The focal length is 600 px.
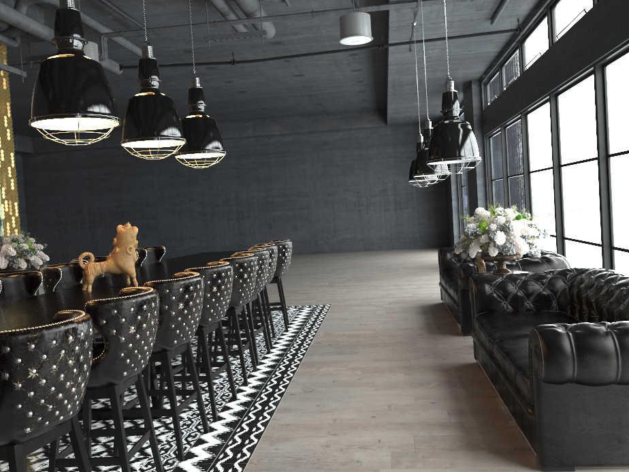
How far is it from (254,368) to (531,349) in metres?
2.87

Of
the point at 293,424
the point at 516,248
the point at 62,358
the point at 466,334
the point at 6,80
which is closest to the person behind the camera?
the point at 62,358

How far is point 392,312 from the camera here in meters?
8.10

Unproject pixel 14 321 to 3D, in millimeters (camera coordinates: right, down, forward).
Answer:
(-1736, 496, 3490)

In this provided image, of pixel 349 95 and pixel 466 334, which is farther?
pixel 349 95

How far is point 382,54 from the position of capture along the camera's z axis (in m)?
11.7

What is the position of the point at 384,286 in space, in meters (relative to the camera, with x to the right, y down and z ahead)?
(1.25, 0.89, 10.70)

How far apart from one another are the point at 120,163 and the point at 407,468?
711 inches

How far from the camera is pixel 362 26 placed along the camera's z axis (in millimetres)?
6531

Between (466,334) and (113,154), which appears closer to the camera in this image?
(466,334)

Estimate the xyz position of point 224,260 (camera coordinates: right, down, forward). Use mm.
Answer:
(-747, 204, 5035)

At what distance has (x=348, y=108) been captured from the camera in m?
17.9

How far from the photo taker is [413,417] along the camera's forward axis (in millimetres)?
4157

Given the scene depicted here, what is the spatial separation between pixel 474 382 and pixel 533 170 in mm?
4717

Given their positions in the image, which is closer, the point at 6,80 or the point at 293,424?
the point at 293,424

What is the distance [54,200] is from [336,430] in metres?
18.4

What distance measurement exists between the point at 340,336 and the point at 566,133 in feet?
11.5

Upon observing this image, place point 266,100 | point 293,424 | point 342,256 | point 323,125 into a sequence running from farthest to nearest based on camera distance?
point 323,125, point 342,256, point 266,100, point 293,424

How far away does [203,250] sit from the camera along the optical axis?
64.0 feet

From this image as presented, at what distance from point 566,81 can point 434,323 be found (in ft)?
10.2

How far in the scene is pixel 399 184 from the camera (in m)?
18.7

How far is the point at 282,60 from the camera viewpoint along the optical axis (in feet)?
38.0

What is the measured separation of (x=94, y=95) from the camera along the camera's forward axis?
4.12 metres
